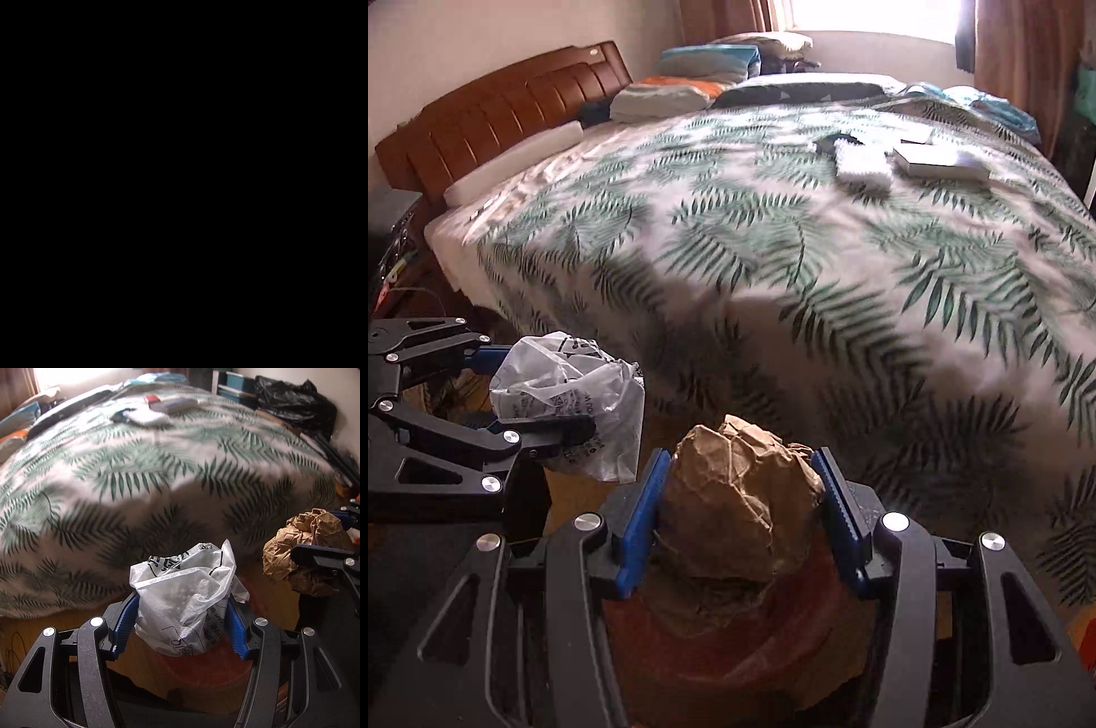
How far off is the brown paper wad seen at (740, 505) from whoever took this picture? (Unit: cm) Number only.
8.9
How far back from the lens is point (697, 147)? (Unit: cm) Number only.
56.0
Point (871, 524) — depth? (Unit: cm) Number only.
7.4
how far point (702, 258) from the brown paper wad seen at (740, 505)
(Unit: cm) Number only.
23.8
Give the depth of point (689, 276) relative to the camera. (Unit: cm) Number only.
27.9
Quick sanity check: point (760, 489) more than 4 centimeters out from the camera? Reply YES or NO.
YES
